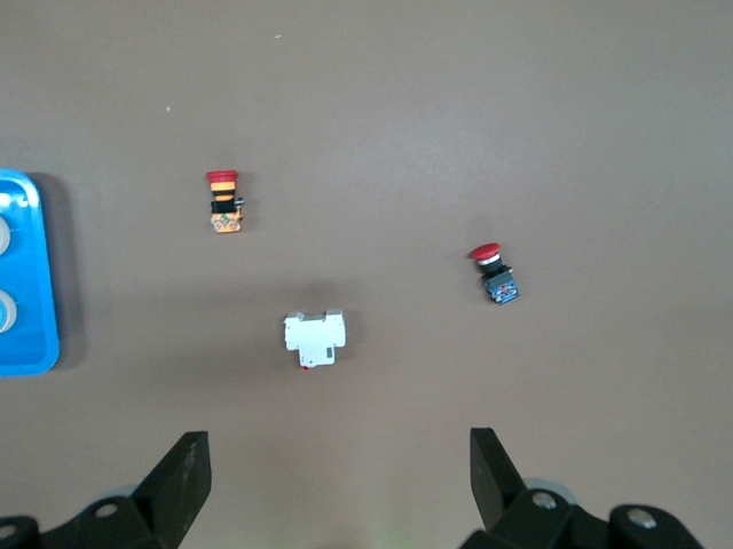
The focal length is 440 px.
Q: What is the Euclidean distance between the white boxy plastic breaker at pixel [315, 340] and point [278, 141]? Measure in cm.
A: 26.4
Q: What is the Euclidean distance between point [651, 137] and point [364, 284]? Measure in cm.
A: 43.5
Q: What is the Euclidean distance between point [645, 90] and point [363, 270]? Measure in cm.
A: 44.5
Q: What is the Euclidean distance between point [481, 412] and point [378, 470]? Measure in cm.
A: 17.4
